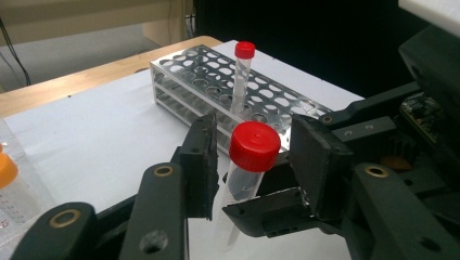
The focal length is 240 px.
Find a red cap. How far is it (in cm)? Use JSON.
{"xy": [256, 141], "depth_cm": 10.0}
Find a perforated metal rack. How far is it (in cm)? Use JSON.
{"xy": [192, 73], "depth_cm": 31.5}
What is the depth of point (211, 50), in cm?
36.9
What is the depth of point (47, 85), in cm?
41.4
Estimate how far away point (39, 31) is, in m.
1.195
